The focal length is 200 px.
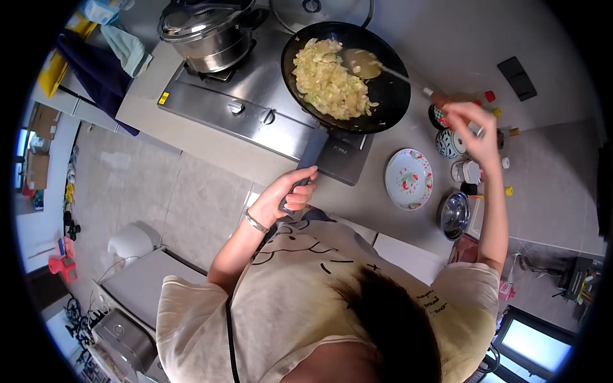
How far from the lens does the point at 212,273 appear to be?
0.327m

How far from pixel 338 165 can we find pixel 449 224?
1.710 feet

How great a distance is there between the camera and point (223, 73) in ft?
1.573

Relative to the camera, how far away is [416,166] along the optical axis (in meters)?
0.595

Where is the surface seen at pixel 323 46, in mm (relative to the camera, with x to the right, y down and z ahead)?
(24, -401, 425)

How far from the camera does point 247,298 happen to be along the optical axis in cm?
20.5

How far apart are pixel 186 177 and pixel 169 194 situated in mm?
224

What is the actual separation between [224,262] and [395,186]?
510mm

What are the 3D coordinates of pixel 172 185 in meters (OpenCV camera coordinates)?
(-1.105, -0.062, 1.239)

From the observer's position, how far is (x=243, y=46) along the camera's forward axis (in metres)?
0.418

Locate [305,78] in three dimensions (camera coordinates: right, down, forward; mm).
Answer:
(-22, -283, 426)

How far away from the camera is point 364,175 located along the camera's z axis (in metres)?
0.569

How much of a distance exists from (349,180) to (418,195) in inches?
10.19

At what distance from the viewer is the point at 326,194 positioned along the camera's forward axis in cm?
55.8

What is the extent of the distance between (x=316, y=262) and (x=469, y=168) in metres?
0.660

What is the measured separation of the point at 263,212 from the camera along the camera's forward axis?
33.7 centimetres

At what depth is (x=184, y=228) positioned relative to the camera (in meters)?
1.272
